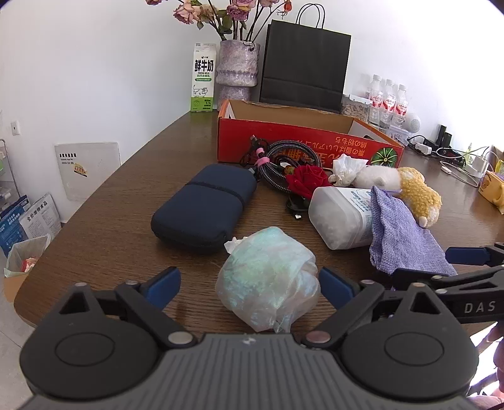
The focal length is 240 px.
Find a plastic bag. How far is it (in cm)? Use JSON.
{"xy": [266, 281], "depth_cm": 11.9}
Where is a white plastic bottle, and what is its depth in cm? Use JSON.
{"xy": [375, 94], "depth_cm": 67.6}
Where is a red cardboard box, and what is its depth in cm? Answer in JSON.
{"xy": [331, 134], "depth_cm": 33.1}
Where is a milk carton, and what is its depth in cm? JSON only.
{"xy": [205, 53], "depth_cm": 59.5}
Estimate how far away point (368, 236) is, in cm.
20.1
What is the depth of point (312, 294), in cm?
11.7
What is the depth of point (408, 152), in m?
0.633
